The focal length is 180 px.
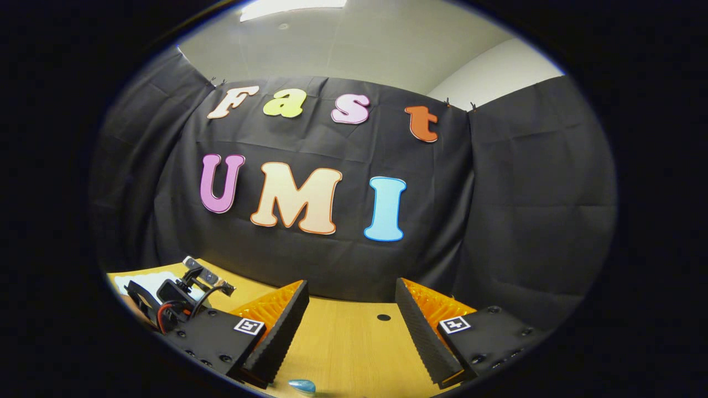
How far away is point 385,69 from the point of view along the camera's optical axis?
1620 mm

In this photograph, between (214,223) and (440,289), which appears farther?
(440,289)

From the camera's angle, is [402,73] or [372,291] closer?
[372,291]

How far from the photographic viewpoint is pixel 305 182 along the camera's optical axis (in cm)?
70.7

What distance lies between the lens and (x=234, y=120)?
2.282 ft

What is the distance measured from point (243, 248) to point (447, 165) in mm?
1042

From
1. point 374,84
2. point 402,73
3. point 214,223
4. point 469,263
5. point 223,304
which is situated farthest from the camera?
point 402,73

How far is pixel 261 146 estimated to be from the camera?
0.687 metres

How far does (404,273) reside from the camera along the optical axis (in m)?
0.719

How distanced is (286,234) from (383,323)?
54.2 cm

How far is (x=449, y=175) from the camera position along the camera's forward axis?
781 mm

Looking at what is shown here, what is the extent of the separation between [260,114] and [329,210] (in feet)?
2.200

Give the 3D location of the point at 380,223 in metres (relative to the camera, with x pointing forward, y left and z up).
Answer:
(0.719, -0.110, -0.091)

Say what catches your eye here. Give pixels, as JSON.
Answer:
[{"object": "blue cap", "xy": [301, 385]}]

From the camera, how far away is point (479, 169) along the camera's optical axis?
2.508 feet

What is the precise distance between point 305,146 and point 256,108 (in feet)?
1.392

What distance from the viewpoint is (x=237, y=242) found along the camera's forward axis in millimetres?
631

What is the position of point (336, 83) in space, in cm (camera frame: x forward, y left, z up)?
(81.5, 10.0, 78.6)
